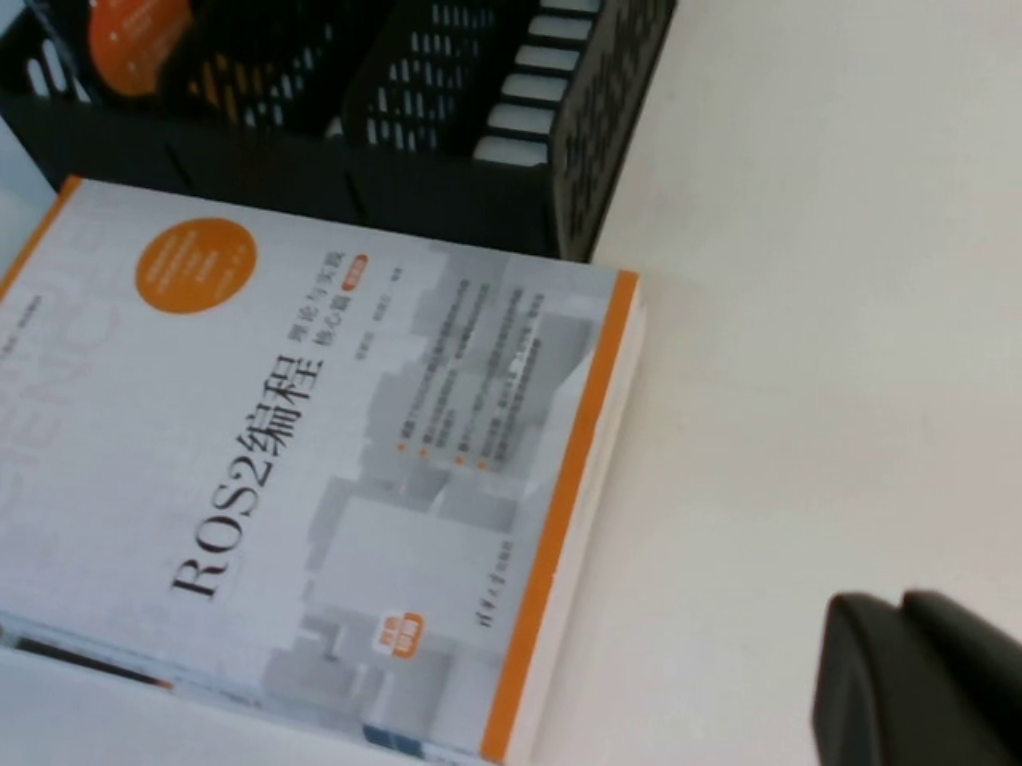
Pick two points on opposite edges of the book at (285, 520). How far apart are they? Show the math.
Actual size ~ 19.7 cm
Edge pixels: (253, 712), (335, 224)
Size in the image = sqrt((335 - 253)**2 + (712 - 224)**2) = 495 px
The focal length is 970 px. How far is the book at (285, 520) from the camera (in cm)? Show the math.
Distance from the camera = focal length * actual size / size in the image = 970 * 19.7 / 495 = 38.6 cm
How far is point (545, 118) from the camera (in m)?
0.503
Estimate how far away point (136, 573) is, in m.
0.341
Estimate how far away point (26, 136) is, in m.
0.430
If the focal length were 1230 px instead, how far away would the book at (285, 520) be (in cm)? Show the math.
Distance from the camera = focal length * actual size / size in the image = 1230 * 19.7 / 495 = 49.0 cm
